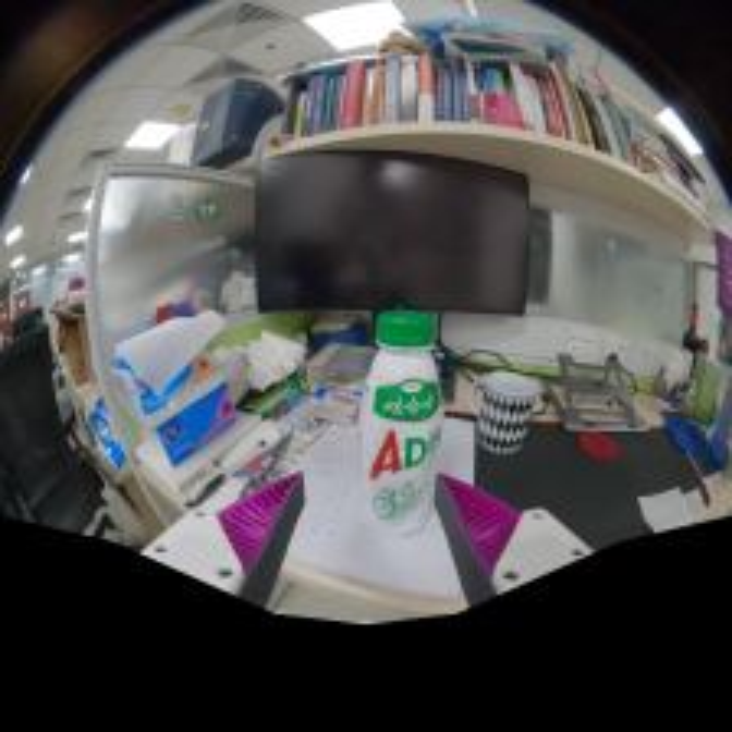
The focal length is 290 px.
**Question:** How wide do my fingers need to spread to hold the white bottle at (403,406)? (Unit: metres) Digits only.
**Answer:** 0.056

